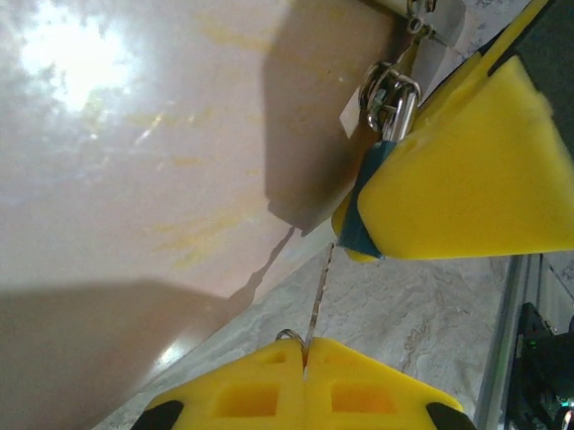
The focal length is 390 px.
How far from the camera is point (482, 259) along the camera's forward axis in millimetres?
486

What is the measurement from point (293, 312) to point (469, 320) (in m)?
0.235

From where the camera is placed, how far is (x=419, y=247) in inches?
3.22

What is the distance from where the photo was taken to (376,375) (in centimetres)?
7.2

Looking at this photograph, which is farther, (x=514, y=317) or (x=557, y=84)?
(x=514, y=317)

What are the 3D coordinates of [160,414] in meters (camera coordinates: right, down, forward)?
(-0.020, 0.031, 0.061)

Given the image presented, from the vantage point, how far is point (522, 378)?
38.2 centimetres

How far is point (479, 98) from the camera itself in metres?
0.068

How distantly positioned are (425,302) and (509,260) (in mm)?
276

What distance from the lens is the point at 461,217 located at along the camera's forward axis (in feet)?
0.244

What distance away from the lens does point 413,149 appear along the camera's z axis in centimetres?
7.8

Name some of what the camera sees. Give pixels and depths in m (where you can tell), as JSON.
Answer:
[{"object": "key", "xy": [319, 291]}, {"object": "padlock", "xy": [395, 99], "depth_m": 0.102}]

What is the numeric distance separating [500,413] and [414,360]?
122mm

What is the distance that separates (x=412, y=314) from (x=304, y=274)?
4.76 inches

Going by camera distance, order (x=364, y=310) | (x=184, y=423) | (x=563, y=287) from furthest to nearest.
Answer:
(x=563, y=287), (x=364, y=310), (x=184, y=423)

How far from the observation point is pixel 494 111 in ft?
0.221

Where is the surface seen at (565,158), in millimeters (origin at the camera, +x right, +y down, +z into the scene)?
(48, -10, 65)

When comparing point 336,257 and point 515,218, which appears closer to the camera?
point 515,218
